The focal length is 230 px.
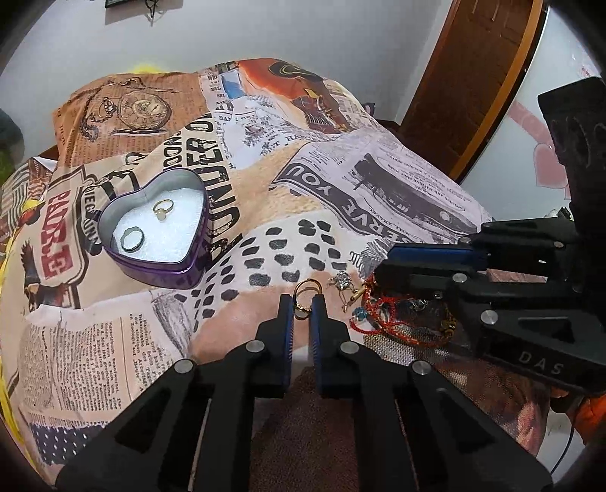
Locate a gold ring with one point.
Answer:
(306, 298)

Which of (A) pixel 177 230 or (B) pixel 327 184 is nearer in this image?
(A) pixel 177 230

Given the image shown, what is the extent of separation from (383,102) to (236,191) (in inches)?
80.64

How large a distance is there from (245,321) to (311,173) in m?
0.136

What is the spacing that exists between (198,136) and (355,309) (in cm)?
27.2

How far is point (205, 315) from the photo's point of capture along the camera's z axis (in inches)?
4.81

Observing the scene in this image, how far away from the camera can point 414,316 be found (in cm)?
12.3

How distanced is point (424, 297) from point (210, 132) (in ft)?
1.012

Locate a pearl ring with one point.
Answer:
(163, 209)

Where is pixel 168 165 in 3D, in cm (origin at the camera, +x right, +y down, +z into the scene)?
(-14.9, -8.7, 21.4)

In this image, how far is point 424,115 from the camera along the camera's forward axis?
159.5cm

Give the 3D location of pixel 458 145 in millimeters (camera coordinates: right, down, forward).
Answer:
(1203, -767, 1401)

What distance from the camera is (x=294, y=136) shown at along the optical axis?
0.806 feet

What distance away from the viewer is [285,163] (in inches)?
8.35

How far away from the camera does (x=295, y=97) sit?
0.486 m

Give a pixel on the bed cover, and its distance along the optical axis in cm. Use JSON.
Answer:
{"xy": [378, 181], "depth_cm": 24.1}

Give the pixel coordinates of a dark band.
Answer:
[132,239]

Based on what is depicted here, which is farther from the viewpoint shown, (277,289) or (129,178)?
(129,178)

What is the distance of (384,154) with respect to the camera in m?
0.297

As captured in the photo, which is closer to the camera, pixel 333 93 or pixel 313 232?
pixel 313 232

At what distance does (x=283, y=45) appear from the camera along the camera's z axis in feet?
3.263
